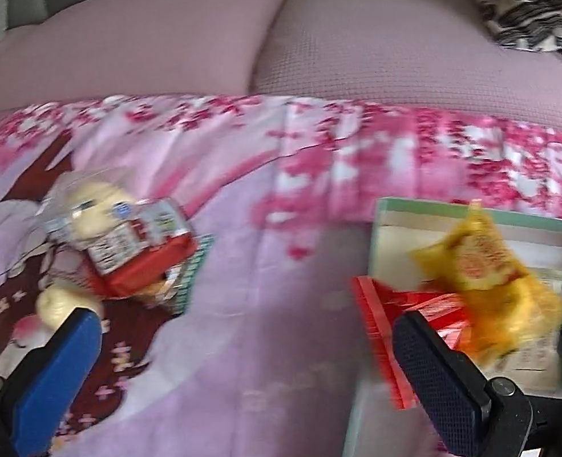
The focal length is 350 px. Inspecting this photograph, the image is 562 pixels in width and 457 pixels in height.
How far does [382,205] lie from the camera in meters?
0.236

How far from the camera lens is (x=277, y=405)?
18.9 centimetres

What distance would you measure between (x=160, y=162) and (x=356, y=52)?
28.6 centimetres

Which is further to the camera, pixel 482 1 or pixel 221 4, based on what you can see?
pixel 221 4

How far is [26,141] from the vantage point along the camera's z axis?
0.345 meters

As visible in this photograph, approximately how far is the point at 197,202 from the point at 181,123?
108 millimetres

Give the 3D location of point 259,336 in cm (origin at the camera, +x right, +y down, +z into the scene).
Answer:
(-1.2, 6.9, 21.5)

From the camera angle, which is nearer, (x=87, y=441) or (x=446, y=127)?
(x=87, y=441)

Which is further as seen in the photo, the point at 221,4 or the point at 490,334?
the point at 221,4

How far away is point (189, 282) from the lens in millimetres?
235

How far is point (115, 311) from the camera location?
227 millimetres

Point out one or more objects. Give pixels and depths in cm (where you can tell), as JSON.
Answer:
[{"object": "pink cartoon cloth", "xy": [237, 376], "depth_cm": 20.0}, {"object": "green-rimmed tray", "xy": [380, 217]}, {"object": "red packet", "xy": [385, 336]}, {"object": "yellow bag", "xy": [482, 269], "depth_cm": 17.1}]

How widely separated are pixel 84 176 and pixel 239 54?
14.18 inches

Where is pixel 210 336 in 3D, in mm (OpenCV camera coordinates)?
(-44, 70, 216)

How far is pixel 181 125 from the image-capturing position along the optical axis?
33.3cm

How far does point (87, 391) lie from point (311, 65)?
41.7cm

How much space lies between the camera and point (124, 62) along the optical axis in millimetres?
450

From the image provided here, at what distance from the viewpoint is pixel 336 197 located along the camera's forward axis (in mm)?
271
